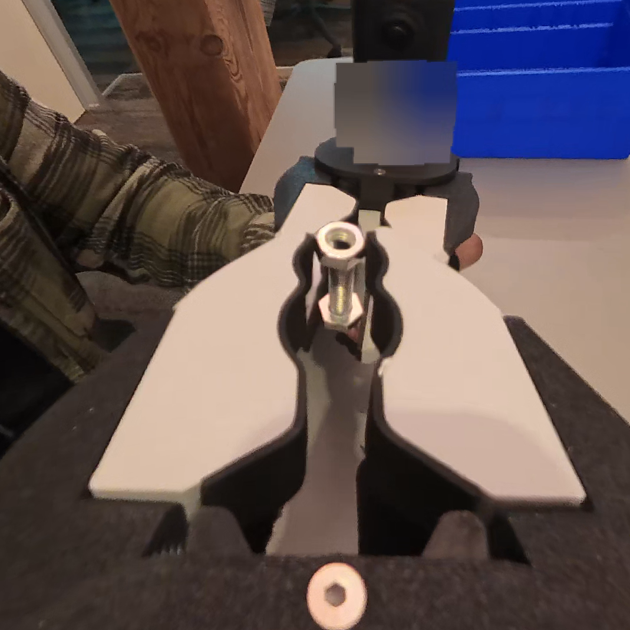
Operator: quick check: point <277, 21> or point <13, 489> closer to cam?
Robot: Point <13, 489>
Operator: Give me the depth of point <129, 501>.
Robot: 66 mm
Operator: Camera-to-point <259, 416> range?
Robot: 75 mm
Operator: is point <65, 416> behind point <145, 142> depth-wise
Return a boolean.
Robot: False
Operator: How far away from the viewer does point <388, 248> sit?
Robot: 113 mm
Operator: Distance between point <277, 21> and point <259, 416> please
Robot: 2942 mm
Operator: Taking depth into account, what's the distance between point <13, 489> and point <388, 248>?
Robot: 83 mm
